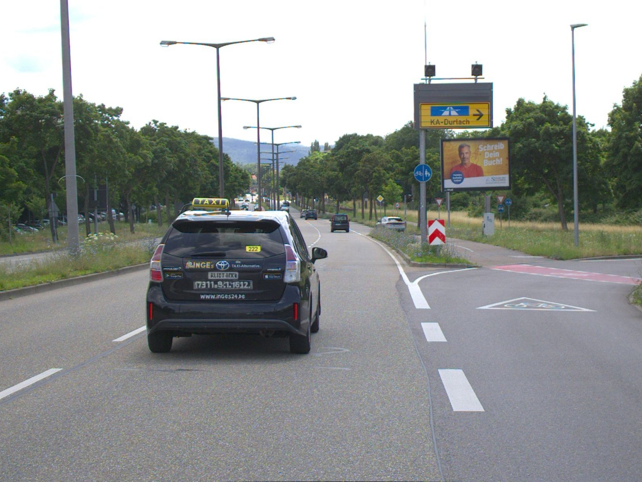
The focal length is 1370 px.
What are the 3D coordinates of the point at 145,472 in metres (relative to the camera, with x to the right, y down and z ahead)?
(-1.01, 1.33, 7.95)

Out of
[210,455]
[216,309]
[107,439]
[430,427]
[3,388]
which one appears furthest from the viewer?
[216,309]

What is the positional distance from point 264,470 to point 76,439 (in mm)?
1646

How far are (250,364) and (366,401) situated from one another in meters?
2.92

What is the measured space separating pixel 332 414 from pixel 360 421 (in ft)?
1.97

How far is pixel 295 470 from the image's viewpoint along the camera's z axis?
8.04 meters

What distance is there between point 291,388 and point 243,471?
390 cm

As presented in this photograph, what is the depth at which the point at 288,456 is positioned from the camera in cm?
853

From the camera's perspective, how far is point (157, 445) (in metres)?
8.85

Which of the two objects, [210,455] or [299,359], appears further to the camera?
[299,359]

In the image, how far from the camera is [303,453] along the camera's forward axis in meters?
8.56

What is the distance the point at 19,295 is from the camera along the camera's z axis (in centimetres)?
2422

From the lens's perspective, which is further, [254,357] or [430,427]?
[254,357]

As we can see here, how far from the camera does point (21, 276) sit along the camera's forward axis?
25509 mm

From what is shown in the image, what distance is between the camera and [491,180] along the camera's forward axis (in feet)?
242

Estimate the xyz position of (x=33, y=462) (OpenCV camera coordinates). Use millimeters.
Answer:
(-1725, 1320, 8283)

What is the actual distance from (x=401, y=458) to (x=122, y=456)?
5.67 ft

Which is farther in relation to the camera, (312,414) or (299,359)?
(299,359)

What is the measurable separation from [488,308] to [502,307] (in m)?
0.40

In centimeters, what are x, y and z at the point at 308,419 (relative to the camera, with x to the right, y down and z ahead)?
(-9, 129, 1003)

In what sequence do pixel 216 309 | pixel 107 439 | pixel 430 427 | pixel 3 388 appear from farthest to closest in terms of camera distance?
pixel 216 309 → pixel 3 388 → pixel 430 427 → pixel 107 439

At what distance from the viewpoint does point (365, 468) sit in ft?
26.7

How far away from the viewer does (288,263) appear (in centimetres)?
1352
